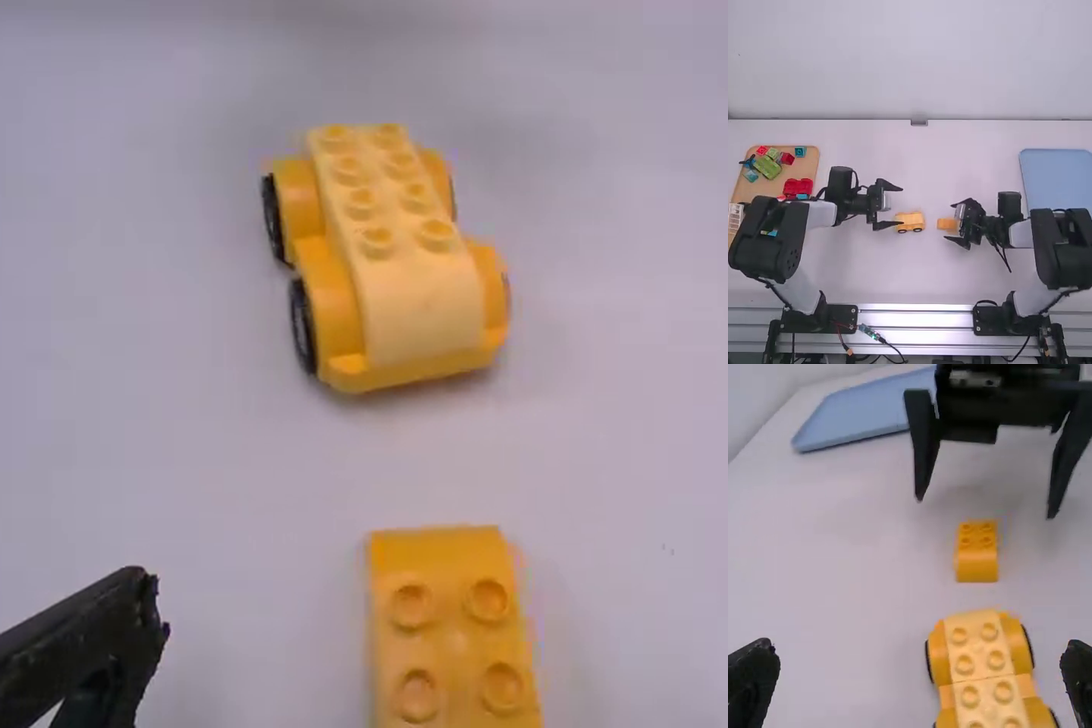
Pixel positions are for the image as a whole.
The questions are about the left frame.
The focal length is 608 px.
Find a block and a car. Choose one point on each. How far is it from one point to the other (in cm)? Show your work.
Block: pixel (454, 653), depth ~ 12.2 cm
Car: pixel (404, 294), depth ~ 16.1 cm
Gap across the image ~ 7.9 cm
Depth gap = 16.1 - 12.2 = 3.9 cm
Distance = sqrt(gap across the image**2 + depth gap**2) = sqrt(7.9**2 + 3.9**2) = 8.8 cm
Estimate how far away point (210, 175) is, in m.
0.234
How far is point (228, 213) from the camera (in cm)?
22.3
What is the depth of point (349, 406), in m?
0.182
